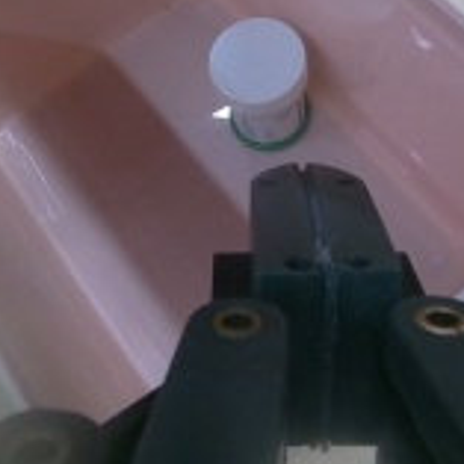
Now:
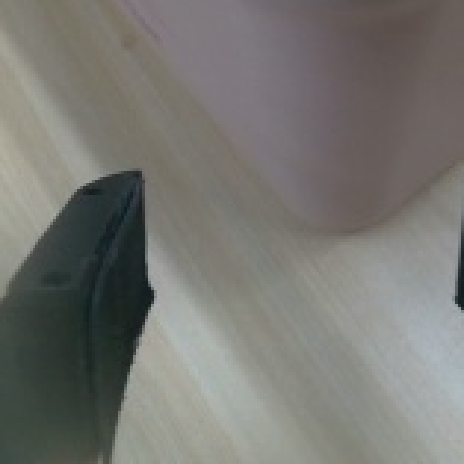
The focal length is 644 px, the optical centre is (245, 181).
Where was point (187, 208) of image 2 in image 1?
hidden
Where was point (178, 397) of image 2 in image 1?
out of view
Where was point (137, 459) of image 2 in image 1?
out of view
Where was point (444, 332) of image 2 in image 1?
out of view
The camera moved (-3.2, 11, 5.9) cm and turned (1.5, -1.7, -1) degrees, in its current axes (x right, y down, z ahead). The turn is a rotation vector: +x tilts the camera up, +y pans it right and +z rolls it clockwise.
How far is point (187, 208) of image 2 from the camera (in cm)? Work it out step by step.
In image 1: hidden, so can't triangulate
Depth by eye ≈ 21.2 cm
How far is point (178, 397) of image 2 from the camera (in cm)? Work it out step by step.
In image 1: out of view, so can't triangulate
Depth by eye ≈ 19.0 cm
